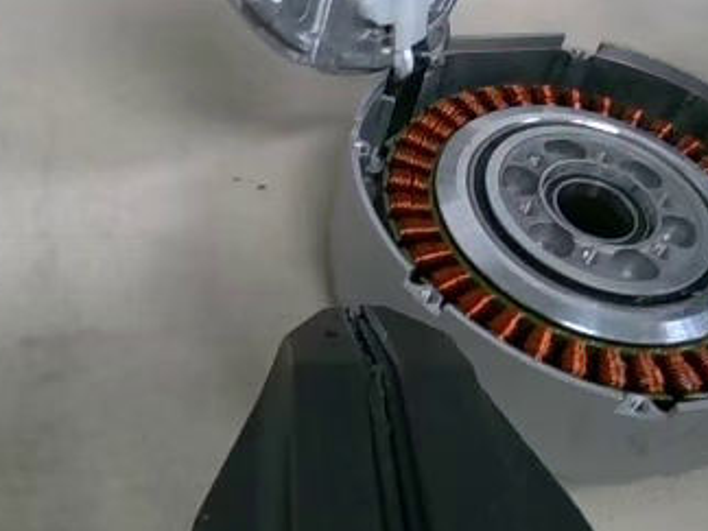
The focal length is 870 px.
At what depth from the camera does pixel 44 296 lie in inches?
6.10

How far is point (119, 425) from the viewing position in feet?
0.462

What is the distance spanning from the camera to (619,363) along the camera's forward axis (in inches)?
5.53

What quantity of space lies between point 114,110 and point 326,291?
0.068 m

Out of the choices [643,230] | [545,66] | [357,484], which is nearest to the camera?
[357,484]

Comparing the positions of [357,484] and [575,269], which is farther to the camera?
[575,269]

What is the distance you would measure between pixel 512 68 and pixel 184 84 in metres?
0.075

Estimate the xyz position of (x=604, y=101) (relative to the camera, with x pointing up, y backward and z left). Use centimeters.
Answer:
(3.5, -18.9, -5.3)

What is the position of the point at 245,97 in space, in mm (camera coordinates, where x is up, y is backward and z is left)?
(40, -203, 26)

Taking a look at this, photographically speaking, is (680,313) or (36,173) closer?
(680,313)

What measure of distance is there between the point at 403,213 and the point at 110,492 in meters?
0.070

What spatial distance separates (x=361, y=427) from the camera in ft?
0.238

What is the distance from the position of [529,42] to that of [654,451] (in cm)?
9.3

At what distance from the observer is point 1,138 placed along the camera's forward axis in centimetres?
18.0

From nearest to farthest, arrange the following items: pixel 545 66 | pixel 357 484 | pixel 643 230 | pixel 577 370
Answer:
pixel 357 484 → pixel 577 370 → pixel 643 230 → pixel 545 66

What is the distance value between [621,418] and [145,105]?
0.124 metres

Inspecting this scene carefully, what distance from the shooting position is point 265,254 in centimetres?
17.3

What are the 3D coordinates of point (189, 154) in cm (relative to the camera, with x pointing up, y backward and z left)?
(2.5, -18.7, 3.6)

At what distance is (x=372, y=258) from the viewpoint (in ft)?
0.475

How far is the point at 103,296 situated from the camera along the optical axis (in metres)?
0.157

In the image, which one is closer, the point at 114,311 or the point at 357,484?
the point at 357,484

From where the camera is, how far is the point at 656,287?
151mm
